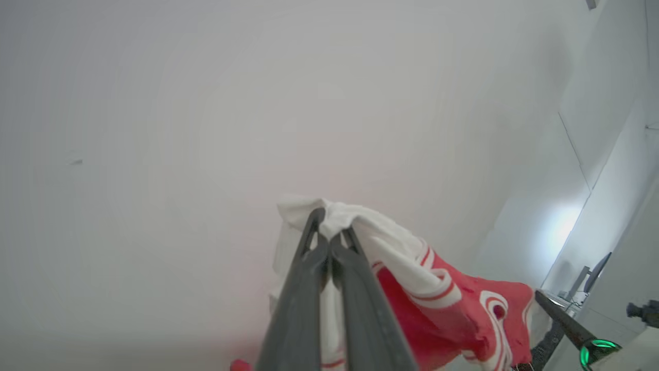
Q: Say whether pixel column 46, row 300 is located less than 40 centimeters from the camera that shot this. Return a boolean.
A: True
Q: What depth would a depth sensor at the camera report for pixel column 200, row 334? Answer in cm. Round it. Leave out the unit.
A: 30
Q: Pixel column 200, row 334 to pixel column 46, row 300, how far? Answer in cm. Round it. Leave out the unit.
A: 16
